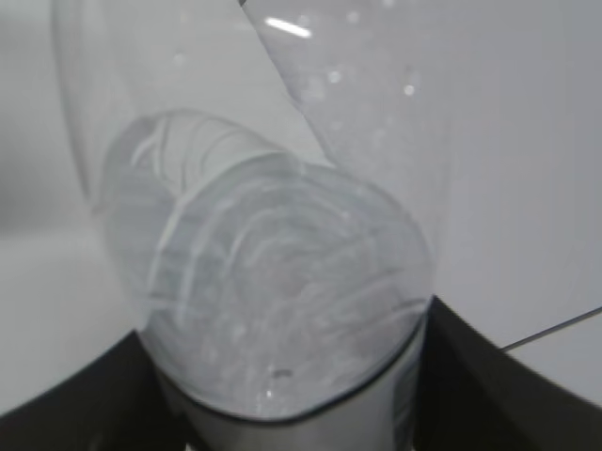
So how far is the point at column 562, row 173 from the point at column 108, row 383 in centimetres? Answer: Estimated: 32.6 cm.
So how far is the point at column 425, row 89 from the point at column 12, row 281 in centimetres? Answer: Estimated: 30.2 cm.
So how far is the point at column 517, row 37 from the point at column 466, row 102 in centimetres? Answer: Estimated: 5.6 cm.
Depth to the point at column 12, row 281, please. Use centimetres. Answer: The camera is 17.9 cm from the point at column 12, row 281.
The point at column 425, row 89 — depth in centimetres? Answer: Approximately 36.2 cm.
